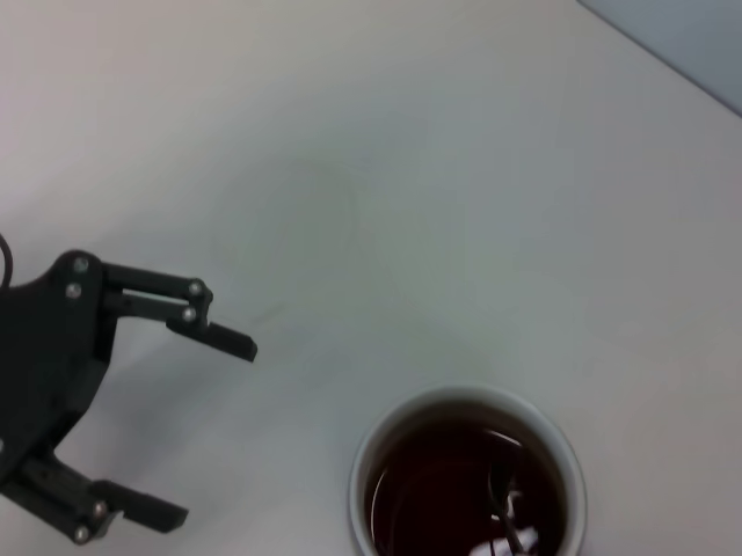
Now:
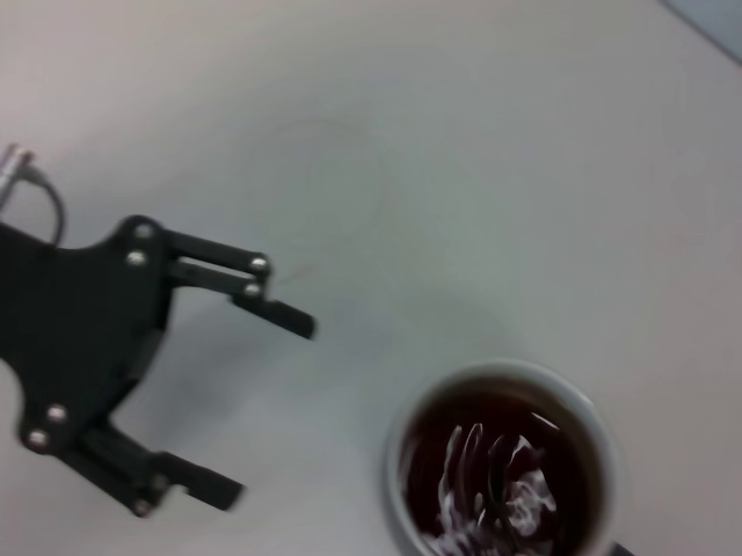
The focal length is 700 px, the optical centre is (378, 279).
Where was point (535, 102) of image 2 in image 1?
[510, 126]
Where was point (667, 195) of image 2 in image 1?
[646, 209]
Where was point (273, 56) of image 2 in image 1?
[253, 94]
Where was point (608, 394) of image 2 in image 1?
[596, 410]
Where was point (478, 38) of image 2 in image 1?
[452, 68]
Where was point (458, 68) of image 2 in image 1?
[434, 97]
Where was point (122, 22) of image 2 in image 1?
[106, 70]
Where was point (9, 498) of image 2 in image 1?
out of view
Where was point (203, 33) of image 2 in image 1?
[185, 76]
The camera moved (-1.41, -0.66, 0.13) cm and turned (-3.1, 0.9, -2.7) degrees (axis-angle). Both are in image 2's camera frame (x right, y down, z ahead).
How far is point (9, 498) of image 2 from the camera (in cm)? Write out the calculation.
Match in image 1: out of view, so can't triangulate
Estimated depth: about 33.5 cm
